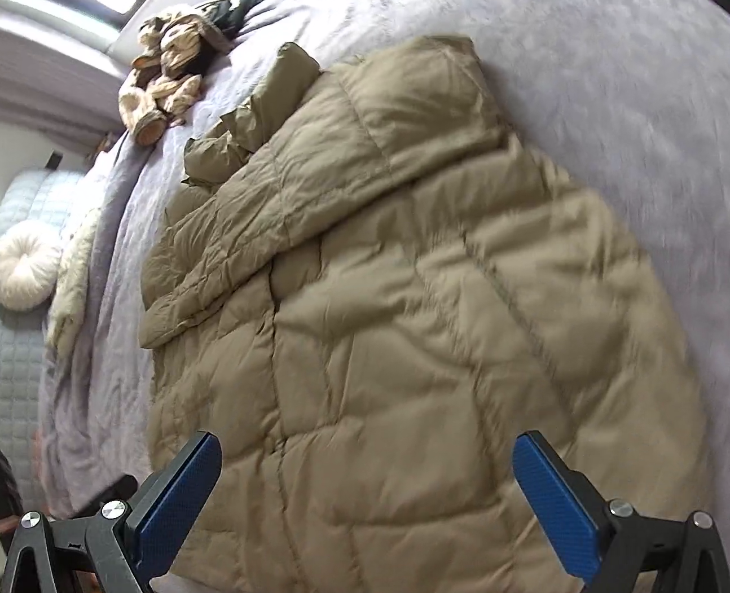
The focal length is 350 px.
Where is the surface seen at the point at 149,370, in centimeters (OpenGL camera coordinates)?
(-34.3, -10.8, -46.9)

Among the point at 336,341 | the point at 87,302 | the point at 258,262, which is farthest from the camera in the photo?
the point at 87,302

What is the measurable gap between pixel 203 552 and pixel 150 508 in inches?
12.41

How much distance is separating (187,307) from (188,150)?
0.230m

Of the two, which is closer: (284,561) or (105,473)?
(284,561)

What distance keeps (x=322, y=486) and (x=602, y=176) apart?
281 millimetres

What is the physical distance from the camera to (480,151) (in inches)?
8.64

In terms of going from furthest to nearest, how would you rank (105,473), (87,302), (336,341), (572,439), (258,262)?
(87,302)
(105,473)
(258,262)
(336,341)
(572,439)

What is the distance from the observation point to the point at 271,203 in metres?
0.295

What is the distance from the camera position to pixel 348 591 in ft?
0.549

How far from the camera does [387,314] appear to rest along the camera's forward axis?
8.56 inches

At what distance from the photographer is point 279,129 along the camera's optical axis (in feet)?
1.166

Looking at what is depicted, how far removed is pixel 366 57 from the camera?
0.301 meters

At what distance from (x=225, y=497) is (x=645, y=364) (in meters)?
0.329

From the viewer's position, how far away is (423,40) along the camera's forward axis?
0.254 meters

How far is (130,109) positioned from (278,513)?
103.3 centimetres

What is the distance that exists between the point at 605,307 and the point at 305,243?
0.225 metres

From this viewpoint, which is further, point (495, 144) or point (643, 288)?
point (495, 144)

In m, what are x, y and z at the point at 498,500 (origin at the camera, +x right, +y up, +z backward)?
(0.070, -0.103, -0.148)

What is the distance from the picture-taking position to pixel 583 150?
0.195m

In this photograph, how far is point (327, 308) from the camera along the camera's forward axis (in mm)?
241

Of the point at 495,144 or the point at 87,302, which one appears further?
the point at 87,302

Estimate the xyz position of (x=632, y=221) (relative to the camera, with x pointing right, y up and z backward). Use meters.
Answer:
(0.169, 0.054, -0.171)
